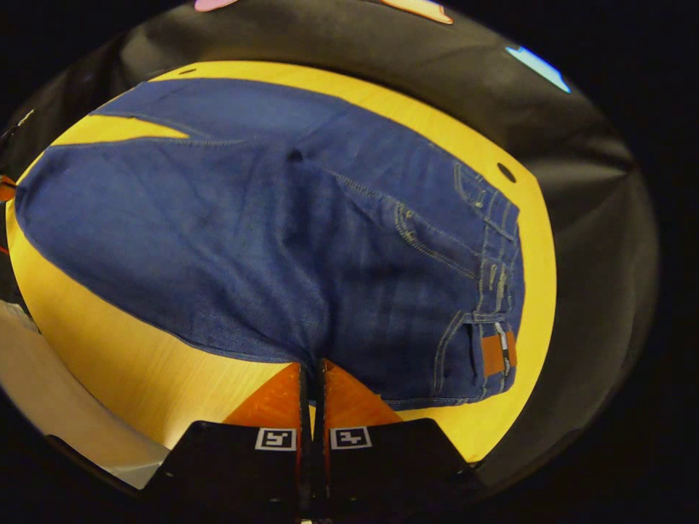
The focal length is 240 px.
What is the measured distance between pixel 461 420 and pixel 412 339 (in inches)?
6.00

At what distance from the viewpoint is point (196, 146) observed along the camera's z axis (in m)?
0.200

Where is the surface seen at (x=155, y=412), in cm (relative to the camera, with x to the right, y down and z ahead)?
(-16.4, 15.5, 10.8)

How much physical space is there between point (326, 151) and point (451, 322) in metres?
0.241

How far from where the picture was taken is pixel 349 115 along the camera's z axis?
0.280 metres

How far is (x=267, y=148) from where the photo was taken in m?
0.219

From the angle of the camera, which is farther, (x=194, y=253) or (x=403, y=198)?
(x=403, y=198)

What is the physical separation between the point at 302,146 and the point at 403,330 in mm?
239

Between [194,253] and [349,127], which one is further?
[349,127]

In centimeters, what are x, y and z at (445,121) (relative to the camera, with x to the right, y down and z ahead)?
(20.8, -31.6, 36.2)

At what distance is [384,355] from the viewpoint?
17.3cm

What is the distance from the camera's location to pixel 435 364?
0.180m

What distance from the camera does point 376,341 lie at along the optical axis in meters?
0.176

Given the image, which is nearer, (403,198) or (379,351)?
(379,351)

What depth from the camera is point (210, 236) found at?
174 mm

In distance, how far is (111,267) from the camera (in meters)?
0.133

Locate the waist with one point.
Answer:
(496, 291)

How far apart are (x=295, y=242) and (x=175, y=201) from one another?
0.436 ft
